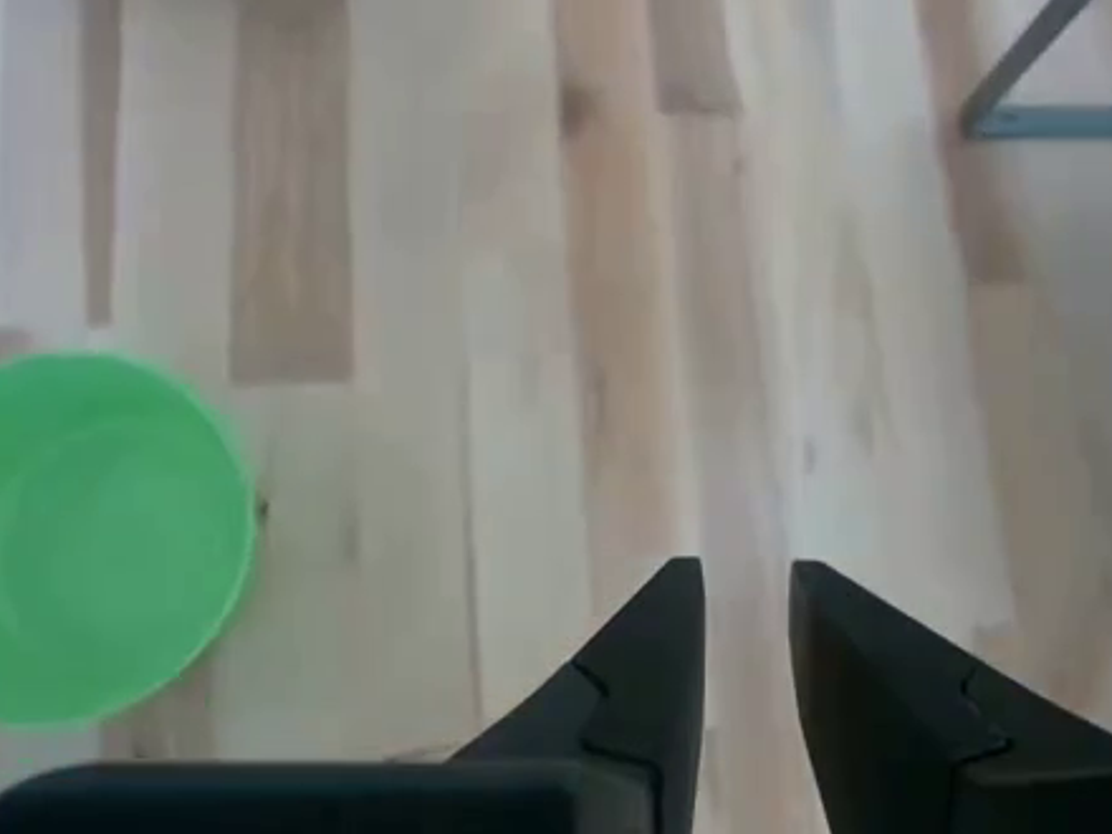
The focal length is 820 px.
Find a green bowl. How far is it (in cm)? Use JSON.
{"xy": [54, 494], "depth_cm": 29.3}
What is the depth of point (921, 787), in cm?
6.5
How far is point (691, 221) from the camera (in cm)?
35.4
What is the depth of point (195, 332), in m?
0.31
